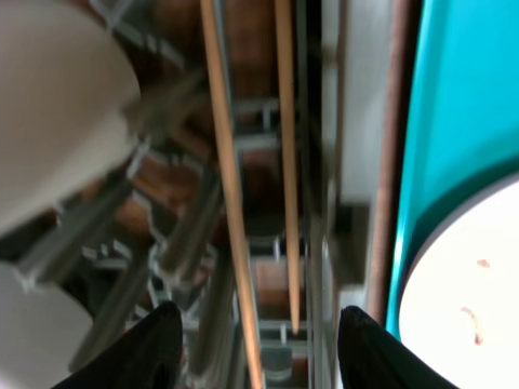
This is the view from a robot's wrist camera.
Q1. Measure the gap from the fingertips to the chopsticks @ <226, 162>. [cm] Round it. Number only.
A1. 8

